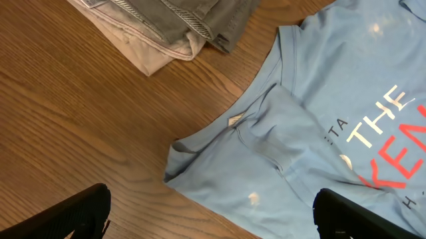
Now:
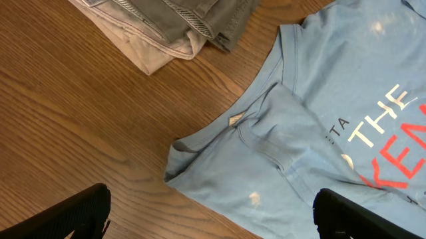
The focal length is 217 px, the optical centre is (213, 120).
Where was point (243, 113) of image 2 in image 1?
[242, 114]
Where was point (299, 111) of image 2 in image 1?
[298, 111]
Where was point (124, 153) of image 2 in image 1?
[124, 153]
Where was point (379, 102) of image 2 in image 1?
[377, 103]
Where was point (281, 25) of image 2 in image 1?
[280, 26]
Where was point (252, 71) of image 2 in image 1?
[251, 72]
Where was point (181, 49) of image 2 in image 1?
[180, 50]
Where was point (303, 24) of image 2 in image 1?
[301, 25]
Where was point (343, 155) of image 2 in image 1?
[341, 156]
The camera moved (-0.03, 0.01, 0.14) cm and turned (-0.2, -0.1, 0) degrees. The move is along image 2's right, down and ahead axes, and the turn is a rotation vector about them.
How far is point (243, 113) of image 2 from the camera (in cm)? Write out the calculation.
Same point in image 1: (242, 114)
Lens distortion: small
Corrected for the turn = (242, 114) rotated by (0.2, 0.1, 0) degrees = (242, 113)
Parallax in x = 242 - 243 = -1 px, too small to triangulate
Depth ≈ 27.6 cm
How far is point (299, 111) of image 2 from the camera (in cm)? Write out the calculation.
Same point in image 1: (298, 111)
Lens distortion: small
Corrected for the turn = (298, 111) rotated by (0.2, 0.1, 0) degrees = (298, 110)
Parallax in x = 298 - 299 = -1 px, too small to triangulate
Depth ≈ 27.0 cm
